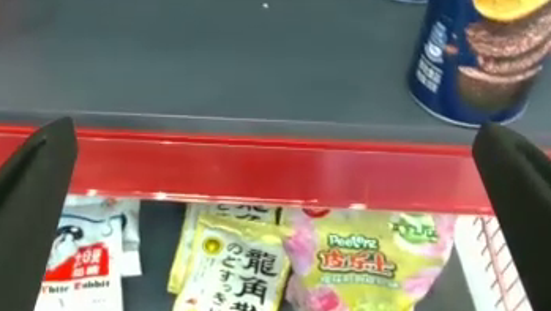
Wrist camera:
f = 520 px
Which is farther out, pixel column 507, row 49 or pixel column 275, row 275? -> pixel column 275, row 275
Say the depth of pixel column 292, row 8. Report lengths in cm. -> 37.0
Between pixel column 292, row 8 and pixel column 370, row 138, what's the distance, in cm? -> 12.9
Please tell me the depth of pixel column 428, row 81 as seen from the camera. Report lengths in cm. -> 28.7
